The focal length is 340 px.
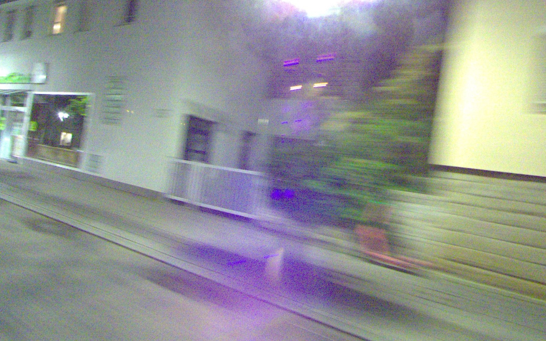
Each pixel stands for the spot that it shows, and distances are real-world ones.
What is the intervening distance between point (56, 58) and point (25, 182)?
5.96 m

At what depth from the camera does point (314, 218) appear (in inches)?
283

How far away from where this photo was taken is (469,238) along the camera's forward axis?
570 cm

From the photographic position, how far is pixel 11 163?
14.9 meters

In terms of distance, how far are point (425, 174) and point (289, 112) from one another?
7.24 m

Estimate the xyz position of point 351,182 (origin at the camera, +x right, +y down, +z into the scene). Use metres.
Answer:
(1.60, 0.23, 6.95)

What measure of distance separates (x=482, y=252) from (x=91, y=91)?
12488mm

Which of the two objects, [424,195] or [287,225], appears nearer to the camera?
[424,195]

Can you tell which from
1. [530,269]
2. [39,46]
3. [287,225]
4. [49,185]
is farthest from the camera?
[39,46]

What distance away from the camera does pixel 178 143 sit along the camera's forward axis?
10183 millimetres

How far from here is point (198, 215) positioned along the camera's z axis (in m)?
8.52

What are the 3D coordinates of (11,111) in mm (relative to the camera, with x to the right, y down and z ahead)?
(-12369, -2668, 16426)

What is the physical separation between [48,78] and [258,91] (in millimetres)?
8503

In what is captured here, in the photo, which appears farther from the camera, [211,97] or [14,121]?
[14,121]

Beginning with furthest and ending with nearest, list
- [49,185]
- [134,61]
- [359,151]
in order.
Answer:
[134,61] → [49,185] → [359,151]

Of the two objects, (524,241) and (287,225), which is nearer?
(524,241)

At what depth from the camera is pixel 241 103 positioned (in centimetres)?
1244

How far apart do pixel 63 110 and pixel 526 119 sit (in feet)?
70.8

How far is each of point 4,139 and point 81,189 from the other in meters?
9.55

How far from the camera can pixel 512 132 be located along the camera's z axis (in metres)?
5.44

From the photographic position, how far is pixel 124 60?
37.0 ft

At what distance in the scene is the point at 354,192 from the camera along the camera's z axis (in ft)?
22.1

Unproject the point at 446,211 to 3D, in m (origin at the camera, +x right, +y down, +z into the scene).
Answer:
(3.02, 0.68, 5.93)
